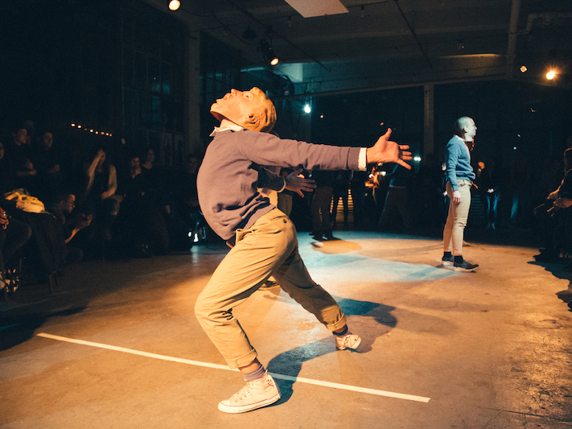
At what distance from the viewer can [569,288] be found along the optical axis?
13.5 feet

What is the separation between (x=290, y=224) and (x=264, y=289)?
2.37 metres

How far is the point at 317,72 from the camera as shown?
17240 millimetres

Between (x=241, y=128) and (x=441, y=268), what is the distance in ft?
12.7

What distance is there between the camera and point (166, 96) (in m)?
10.4

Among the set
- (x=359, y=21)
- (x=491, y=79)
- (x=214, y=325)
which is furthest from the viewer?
(x=491, y=79)

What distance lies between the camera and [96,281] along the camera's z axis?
4.80 m

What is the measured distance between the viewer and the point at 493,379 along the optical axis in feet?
7.23

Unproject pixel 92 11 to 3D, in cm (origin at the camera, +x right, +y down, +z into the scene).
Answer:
(-376, -395, 830)

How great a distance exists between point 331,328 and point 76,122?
7.34 metres

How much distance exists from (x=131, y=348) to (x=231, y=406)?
3.70 feet

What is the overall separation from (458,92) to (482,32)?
345 cm

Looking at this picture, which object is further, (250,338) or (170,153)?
(170,153)

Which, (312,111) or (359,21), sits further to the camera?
(312,111)

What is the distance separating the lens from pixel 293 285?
2.43 meters

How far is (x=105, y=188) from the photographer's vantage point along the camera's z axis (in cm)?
628

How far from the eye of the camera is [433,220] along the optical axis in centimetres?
1084

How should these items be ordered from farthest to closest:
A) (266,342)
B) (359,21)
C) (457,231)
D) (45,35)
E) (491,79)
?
1. (491,79)
2. (359,21)
3. (45,35)
4. (457,231)
5. (266,342)

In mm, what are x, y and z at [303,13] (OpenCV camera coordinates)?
(390, -4408, 9220)

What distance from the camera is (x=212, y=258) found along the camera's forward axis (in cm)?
618

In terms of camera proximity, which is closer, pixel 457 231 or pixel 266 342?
pixel 266 342

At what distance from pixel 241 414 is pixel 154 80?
953cm

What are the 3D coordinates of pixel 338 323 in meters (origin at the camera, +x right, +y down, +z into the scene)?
(0.32, 0.67, 2.56)
